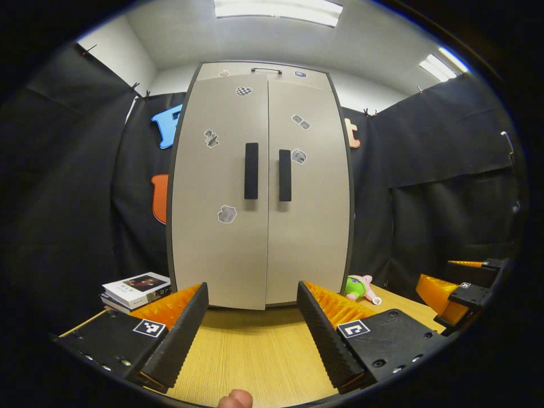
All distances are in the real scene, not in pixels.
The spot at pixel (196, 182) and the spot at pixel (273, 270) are 0.297 m apart.
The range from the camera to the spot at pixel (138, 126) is 0.797 m.
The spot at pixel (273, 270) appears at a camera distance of 0.409 m.
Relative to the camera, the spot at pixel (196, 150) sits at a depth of 0.396 m.
